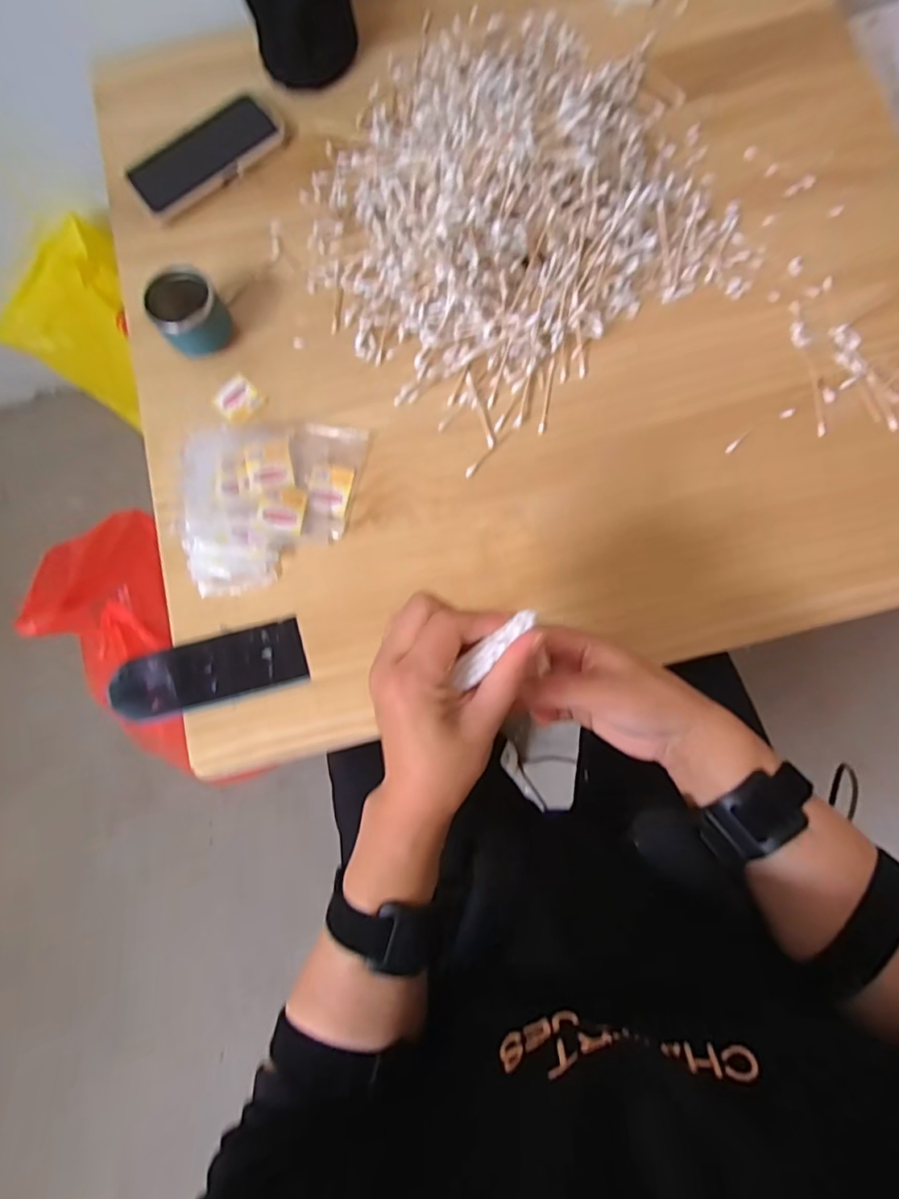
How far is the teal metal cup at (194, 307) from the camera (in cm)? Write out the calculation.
Edges: (160, 272), (216, 354)
Actual size across the view ≈ 9.1 cm
Size in pixels = √((216 − 160)² + (354 − 272)²) = 99 px
Focal length ≈ 560 px
Depth = focal length × actual size ÷ size in pixels = 560 × 9.1 ÷ 99 = 51.5 cm
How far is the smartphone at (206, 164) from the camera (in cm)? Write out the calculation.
Edges: (140, 200), (273, 112)
Actual size across the view ≈ 16.1 cm
Size in pixels = √((273 − 140)² + (200 − 112)²) = 159 px
Depth = focal length × actual size ÷ size in pixels = 560 × 16.1 ÷ 159 = 56.7 cm
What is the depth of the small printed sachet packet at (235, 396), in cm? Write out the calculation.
Edges: (219, 414), (255, 386)
Actual size across the view ≈ 4.3 cm
Size in pixels = √((255 − 219)² + (414 − 386)²) = 46 px
Depth = focal length × actual size ÷ size in pixels = 560 × 4.3 ÷ 46 = 52.3 cm
